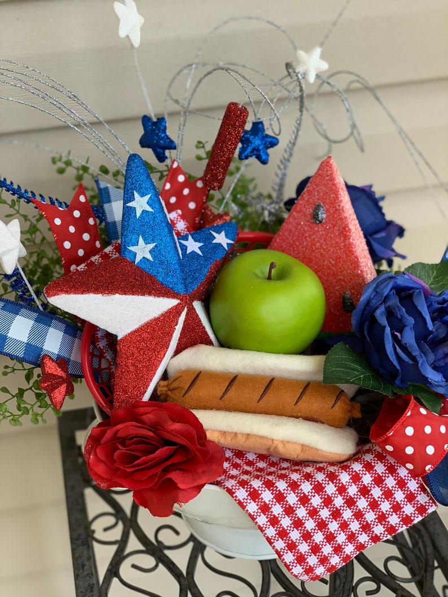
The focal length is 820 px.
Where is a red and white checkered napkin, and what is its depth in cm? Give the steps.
Pixel: (325, 504)
Edge pixels: (216, 483), (435, 508)
Span in the image = sqrt((435 - 216)^2 + (508 - 483)^2) = 220 px
Real span: about 13.5 cm
Depth = focal length * real span / span in the image = 820 * 13.5 / 220 = 50.3 cm
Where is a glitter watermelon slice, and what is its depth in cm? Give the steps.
Pixel: (328, 244)
Edge pixels: (319, 166), (347, 330)
Span in the image = sqrt((347 - 319)^2 + (330 - 166)^2) = 166 px
Real span: about 11.9 cm
Depth = focal length * real span / span in the image = 820 * 11.9 / 166 = 58.8 cm
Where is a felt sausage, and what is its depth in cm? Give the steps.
Pixel: (259, 396)
Edge pixels: (157, 385), (359, 407)
Span in the image = sqrt((359 - 157)^2 + (407 - 385)^2) = 203 px
Real span: about 12.9 cm
Depth = focal length * real span / span in the image = 820 * 12.9 / 203 = 52.1 cm
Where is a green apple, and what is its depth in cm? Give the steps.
Pixel: (267, 303)
Edge pixels: (211, 296), (324, 310)
Span in the image = sqrt((324 - 211)^2 + (310 - 296)^2) = 114 px
Real span: about 7.6 cm
Depth = focal length * real span / span in the image = 820 * 7.6 / 114 = 54.7 cm
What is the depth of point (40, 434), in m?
0.772
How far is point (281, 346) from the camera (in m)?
0.544
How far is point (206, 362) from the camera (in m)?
0.537
